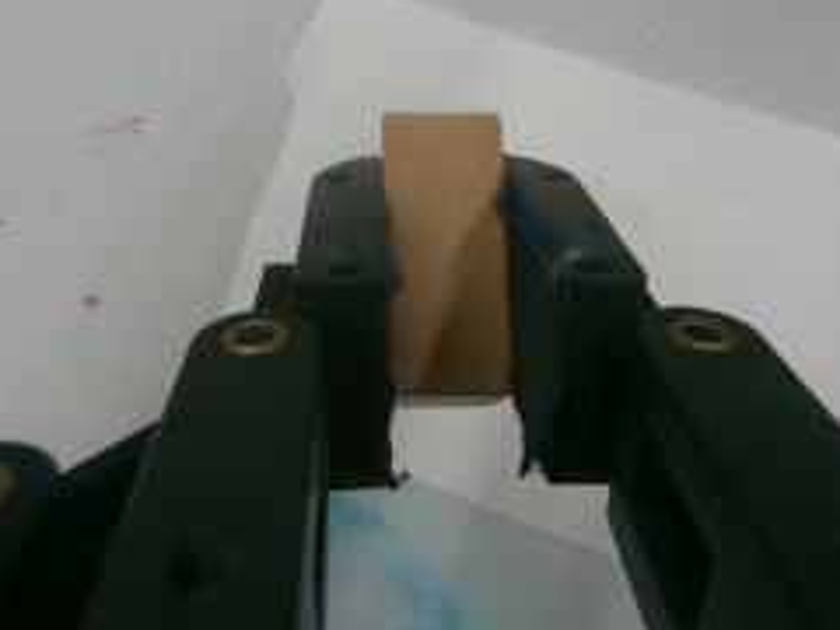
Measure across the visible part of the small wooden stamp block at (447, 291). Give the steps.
Actual size: about 3.8 cm
Edges: (441, 115), (452, 398)
Apparent size = sqrt((452 - 441)^2 + (398 - 115)^2) = 283 px
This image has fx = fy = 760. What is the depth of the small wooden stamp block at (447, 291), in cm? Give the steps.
Depth = focal length * actual size / apparent size = 760 * 3.8 / 283 = 10.2 cm
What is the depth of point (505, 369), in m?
0.100
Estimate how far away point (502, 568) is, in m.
0.147
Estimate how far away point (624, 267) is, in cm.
8.3
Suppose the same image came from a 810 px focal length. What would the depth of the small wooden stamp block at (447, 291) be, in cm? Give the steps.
Depth = focal length * actual size / apparent size = 810 * 3.8 / 283 = 10.9 cm
